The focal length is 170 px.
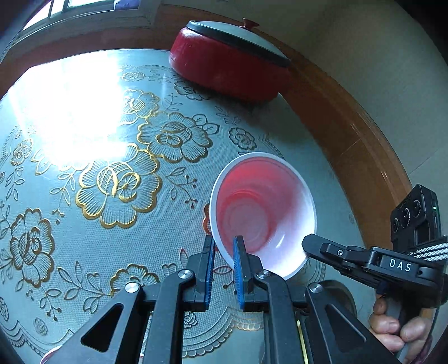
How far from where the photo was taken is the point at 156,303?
57mm

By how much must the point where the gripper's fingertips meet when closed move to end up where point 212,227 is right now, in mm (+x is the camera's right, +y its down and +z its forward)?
(-8, -11, -6)

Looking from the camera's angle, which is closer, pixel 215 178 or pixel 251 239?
pixel 251 239

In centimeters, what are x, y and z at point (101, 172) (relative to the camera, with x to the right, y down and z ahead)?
(-15.1, -2.8, 17.2)

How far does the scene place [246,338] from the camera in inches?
5.69

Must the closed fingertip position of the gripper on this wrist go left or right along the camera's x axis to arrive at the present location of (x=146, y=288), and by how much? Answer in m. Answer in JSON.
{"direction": "left", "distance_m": 0.039}

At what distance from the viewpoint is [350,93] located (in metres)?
0.719

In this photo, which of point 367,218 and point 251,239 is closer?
point 251,239

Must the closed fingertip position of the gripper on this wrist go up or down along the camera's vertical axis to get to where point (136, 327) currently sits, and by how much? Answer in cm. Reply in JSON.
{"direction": "down", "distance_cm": 2.2}

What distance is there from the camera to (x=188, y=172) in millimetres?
221

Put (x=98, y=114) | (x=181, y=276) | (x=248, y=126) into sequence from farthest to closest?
(x=248, y=126) > (x=98, y=114) > (x=181, y=276)

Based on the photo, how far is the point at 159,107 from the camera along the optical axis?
26.1 cm

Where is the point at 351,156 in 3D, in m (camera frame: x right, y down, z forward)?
(0.786, -0.233, 0.820)

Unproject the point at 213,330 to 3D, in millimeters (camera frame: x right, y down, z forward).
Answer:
(-10, 144, 139)

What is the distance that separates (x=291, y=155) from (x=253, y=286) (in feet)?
1.052

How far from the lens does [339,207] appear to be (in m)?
0.329

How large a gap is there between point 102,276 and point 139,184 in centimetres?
11.4

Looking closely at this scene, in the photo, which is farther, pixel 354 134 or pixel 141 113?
pixel 354 134

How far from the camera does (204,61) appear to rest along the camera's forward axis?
0.279 m

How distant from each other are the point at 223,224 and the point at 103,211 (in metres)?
0.134

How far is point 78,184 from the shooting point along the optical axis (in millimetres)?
152

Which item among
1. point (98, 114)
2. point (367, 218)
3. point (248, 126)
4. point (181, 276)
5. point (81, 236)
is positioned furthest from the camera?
point (367, 218)

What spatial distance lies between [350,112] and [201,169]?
109.1 cm

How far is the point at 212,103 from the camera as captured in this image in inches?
12.66

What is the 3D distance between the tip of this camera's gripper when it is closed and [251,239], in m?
0.062

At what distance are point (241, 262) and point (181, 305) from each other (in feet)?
0.134

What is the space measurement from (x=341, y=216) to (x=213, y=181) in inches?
11.80
